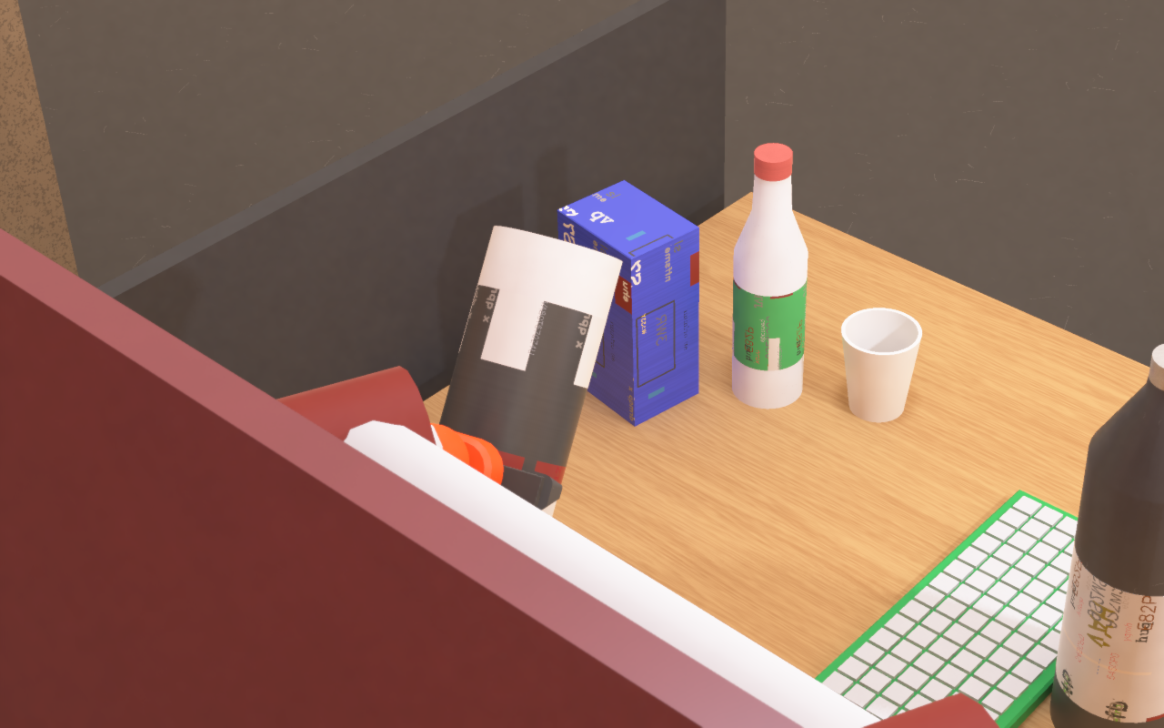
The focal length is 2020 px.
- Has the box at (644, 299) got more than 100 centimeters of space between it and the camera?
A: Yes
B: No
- A
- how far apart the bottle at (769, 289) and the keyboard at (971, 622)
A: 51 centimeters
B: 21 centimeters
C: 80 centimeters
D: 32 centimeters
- D
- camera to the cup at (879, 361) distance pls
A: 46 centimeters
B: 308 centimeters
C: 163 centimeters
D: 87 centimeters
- C
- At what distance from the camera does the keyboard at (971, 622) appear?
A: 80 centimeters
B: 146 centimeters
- B
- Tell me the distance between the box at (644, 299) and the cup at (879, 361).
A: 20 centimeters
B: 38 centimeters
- A
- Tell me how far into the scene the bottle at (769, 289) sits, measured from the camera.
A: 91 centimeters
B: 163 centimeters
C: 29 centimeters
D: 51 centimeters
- B
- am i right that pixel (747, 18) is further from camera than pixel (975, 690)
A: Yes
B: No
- A
